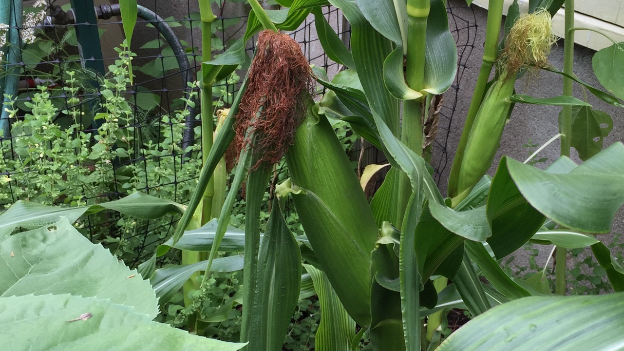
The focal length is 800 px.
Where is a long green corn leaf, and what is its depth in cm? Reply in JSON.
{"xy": [246, 296], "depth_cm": 75.0}
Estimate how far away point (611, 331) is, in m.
0.480
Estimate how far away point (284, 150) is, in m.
0.737
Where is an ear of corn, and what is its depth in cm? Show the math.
Pixel: (333, 213)
Opposite edges: (307, 115), (365, 327)
Size in pixels = √((365 − 307)² + (327 − 115)²) = 220 px
True size ≈ 20.7 cm
Distance from the camera = focal length × true size / size in pixels = 800 × 20.7 / 220 = 75.3 cm
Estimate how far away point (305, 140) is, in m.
0.742
